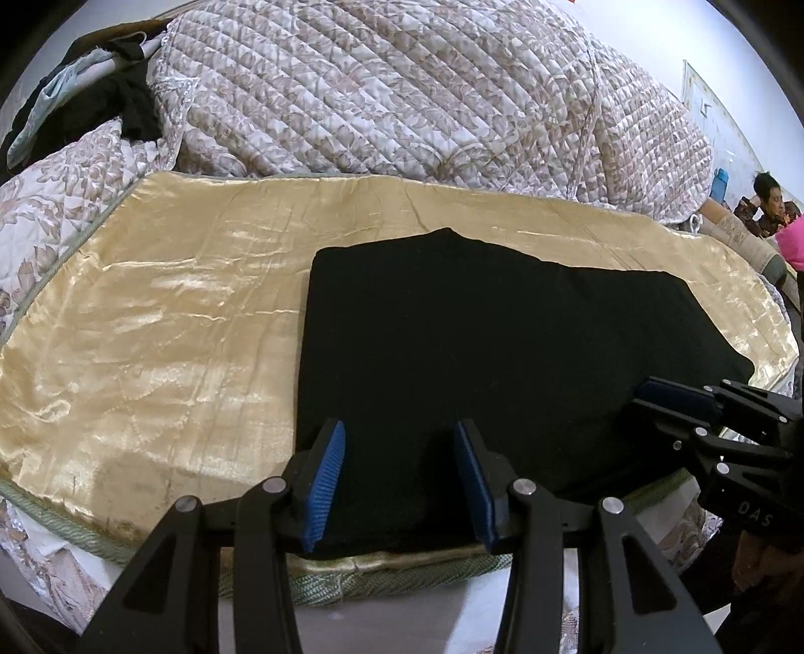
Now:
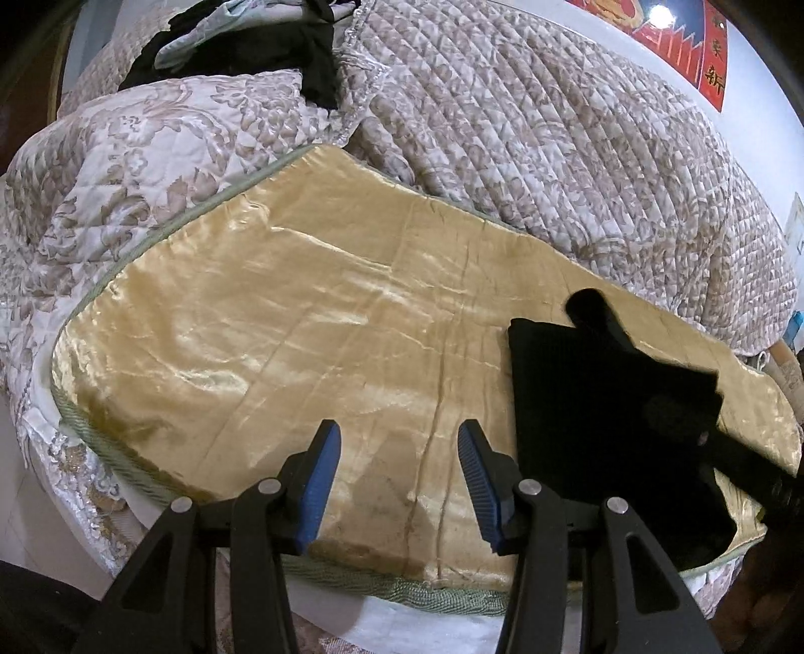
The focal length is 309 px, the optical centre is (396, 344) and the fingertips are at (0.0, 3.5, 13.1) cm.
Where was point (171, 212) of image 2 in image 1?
[25, 291]
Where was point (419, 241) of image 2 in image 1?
[230, 223]
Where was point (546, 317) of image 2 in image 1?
[366, 239]
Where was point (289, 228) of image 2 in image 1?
[116, 262]
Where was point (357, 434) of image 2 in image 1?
[129, 418]
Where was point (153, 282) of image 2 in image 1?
[20, 353]
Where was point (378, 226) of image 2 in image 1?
[194, 226]
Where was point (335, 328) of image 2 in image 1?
[133, 332]
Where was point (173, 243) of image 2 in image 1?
[30, 316]
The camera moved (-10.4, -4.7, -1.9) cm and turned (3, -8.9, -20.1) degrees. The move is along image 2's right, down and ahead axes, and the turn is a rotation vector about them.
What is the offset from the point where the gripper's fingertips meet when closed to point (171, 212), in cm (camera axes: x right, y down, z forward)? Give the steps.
Same point in image 1: (25, 291)
Lens distortion: too large to triangulate
Estimated depth: about 19.0 cm
Right of the camera: about -19.0 cm
Down from the camera: about -11.1 cm
From the fingertips = (right, down, depth) - fingertips = (-19.0, -11.1, 19.0) - (0.0, 3.5, 13.1) = (-19.0, -14.6, 5.9) cm
Would the fingertips close on that exact spot? no
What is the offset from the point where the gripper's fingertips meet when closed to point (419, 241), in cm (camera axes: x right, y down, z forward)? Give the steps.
Same point in image 1: (230, 223)
Lens distortion: too large to triangulate
Estimated depth: about 32.6 cm
Right of the camera: about 2.5 cm
Down from the camera: about -11.4 cm
From the fingertips = (right, down, depth) - fingertips = (2.5, -11.4, 32.6) - (0.0, 3.5, 13.1) = (2.5, -14.9, 19.5) cm
Would the fingertips close on that exact spot? no
